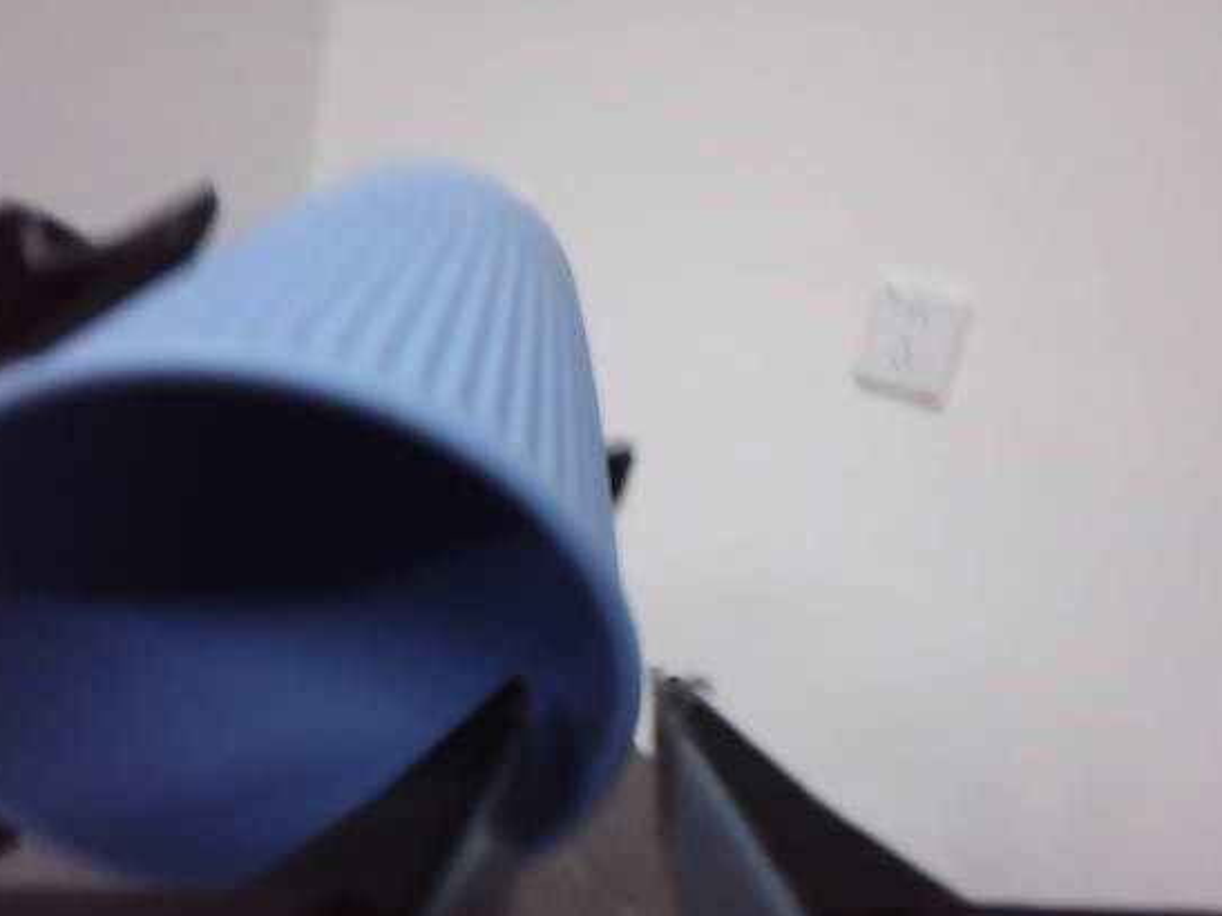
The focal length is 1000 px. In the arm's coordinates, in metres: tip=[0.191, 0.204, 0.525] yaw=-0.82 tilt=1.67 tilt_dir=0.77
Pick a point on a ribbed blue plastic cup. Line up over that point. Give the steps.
Ribbed blue plastic cup: at (213, 557)
Going straight down, the gripper lands at: (608, 705)
Offset right in the image ≈ -0.064 m
Offset up in the image ≈ 0.034 m
Image right, in the arm's axes = (cos(yaw), sin(yaw)) = (cos(-0.82), sin(-0.82)) = (0.682, -0.731)
Image up, in the arm's axes = (-sin(yaw), cos(yaw)) = (0.731, 0.682)
Move = offset right × image right + offset up × image up = -0.064 × (0.682, -0.731) + 0.034 × (0.731, 0.682) = (-0.019, 0.070) m
New position = tip + move = (0.191, 0.204) + (-0.019, 0.070) = (0.172, 0.274) m
Distance to move = √((-0.019)² + 0.070²) = 0.073 m
Lined up to begin with (within 0.02 m)? 0.073 ≥ 0.02, so no
